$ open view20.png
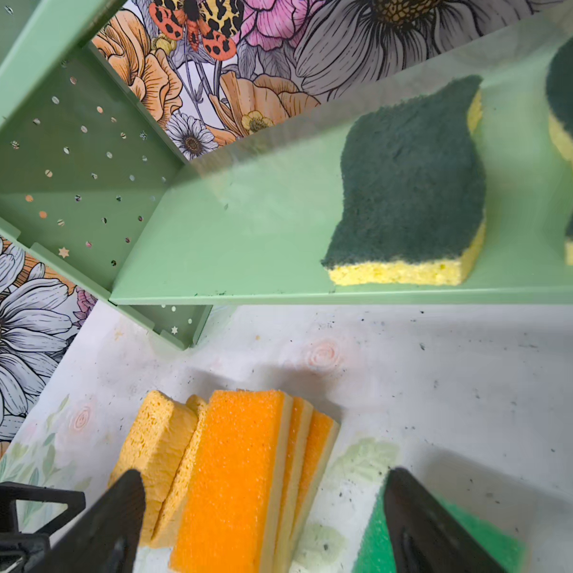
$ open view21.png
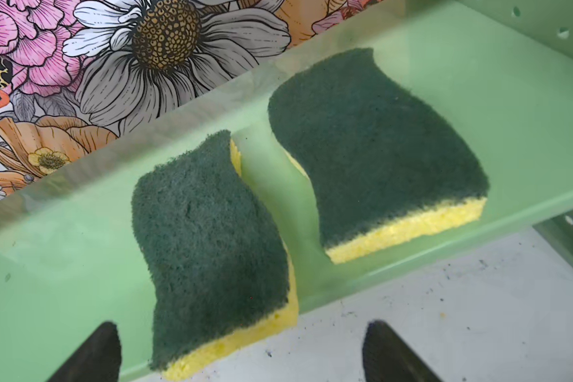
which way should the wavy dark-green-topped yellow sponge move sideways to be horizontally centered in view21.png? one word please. Left
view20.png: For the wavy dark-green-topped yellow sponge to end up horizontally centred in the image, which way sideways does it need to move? Left
